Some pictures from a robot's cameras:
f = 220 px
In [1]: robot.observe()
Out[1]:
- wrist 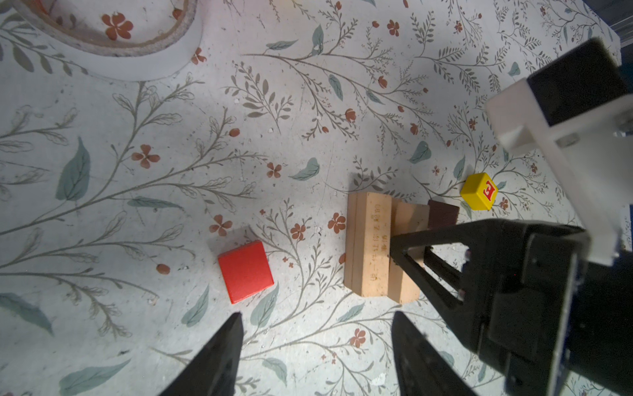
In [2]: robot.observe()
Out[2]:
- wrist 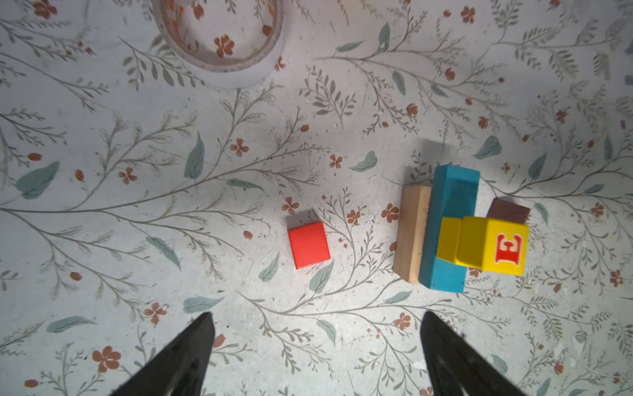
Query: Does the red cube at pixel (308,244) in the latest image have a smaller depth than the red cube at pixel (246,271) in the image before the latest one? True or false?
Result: false
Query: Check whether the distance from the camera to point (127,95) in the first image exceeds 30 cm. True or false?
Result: false
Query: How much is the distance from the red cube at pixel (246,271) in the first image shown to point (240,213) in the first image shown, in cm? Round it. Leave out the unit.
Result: 4
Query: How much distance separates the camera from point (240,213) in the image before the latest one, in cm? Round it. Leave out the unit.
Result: 16
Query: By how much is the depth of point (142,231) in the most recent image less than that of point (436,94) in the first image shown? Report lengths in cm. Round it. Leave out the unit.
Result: 8
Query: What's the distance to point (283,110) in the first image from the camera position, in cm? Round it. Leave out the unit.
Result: 18
